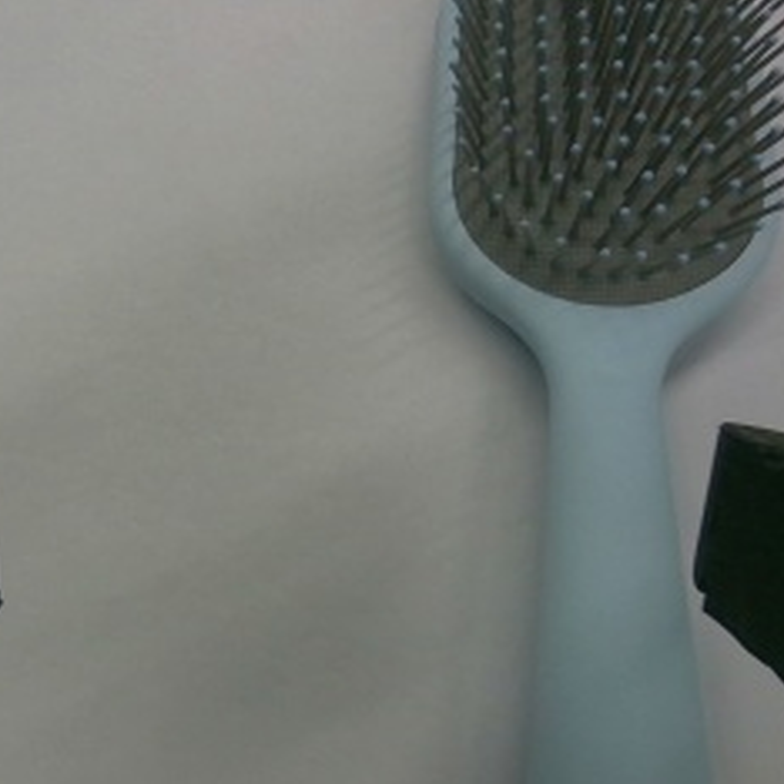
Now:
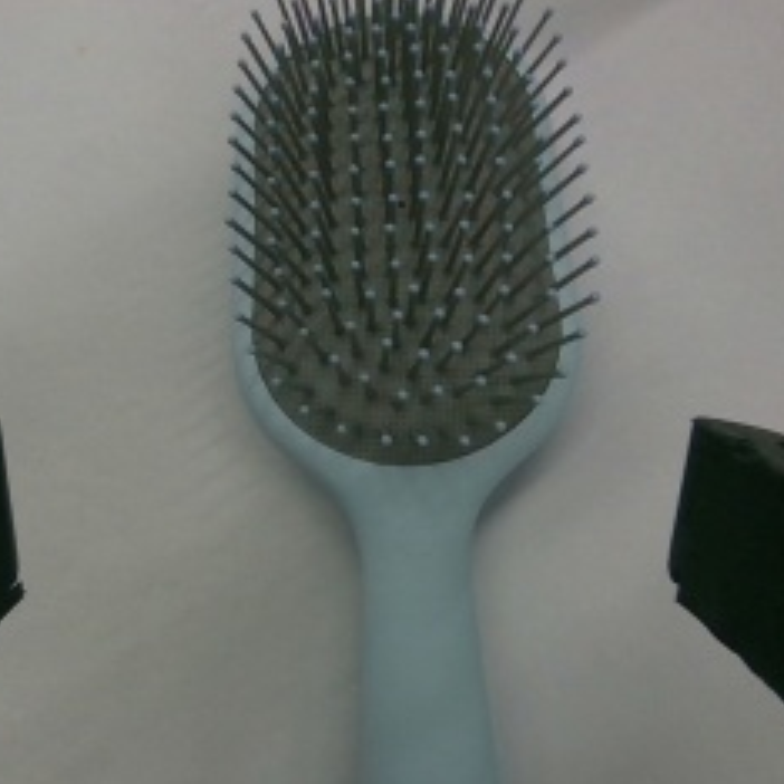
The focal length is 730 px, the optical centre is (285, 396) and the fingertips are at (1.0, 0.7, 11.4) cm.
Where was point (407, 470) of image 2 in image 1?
[604, 310]
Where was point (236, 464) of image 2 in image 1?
[416, 318]
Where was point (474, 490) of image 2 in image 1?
[670, 334]
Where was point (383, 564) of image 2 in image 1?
[573, 399]
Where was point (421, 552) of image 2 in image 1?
[612, 396]
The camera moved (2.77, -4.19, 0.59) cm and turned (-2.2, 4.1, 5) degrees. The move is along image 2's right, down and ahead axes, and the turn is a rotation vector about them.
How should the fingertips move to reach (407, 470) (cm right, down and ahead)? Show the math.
In image 1: (604, 310)
Lens distortion: small
With the camera's turn undone = (604, 310) rotated by (2.2, -4.1, -5) degrees = (536, 260)
Disparity in y = 260 - 470 = -210 px
Pixels from centre = 260 - 396 = -136 px
Depth = (focal length * move down - pixels from centre * move ahead) / disparity = (730 * (-4.19) - (-136) * 0.59) / (-210) = (-3058.7 - (-80.24)) / (-210) = -2978.46 / (-210) = 14.2 cm
Right of the camera = (x - centre x) * depth / focal length = (407 - 285) * 14.2 / 730 = 2.4 cm
Down from the camera = (y - centre y) * depth / focal length = (470 - 396) * 14.2 / 730 = 1.4 cm
From the fingertips = (right, down, depth) - fingertips = (2.4, 1.4, 14.2) - (1.0, 0.7, 11.4) = (1.4, 0.7, 2.8) cm
Is that point where the fingertips would close? no
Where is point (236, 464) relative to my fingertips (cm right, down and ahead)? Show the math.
In image 1: (416, 318)
Lens distortion: small
With the camera's turn undone = (416, 318) rotated by (2.2, -4.1, -5) degrees = (355, 282)
Disparity in y = 282 - 464 = -182 px
Pixels from centre = 282 - 396 = -114 px
Depth = (focal length * move down - pixels from centre * move ahead) / disparity = (730 * (-4.19) - (-114) * 0.59) / (-182) = (-3058.7 - (-67.26)) / (-182) = -2991.44 / (-182) = 16.4 cm
Right of the camera = (x - centre x) * depth / focal length = (236 - 285) * 16.4 / 730 = -1.1 cm
Down from the camera = (y - centre y) * depth / focal length = (464 - 396) * 16.4 / 730 = 1.5 cm
From the fingertips = (right, down, depth) - fingertips = (-1.1, 1.5, 16.4) - (1.0, 0.7, 11.4) = (-2.1, 0.8, 5.0) cm
Is that point where the fingertips would close? no
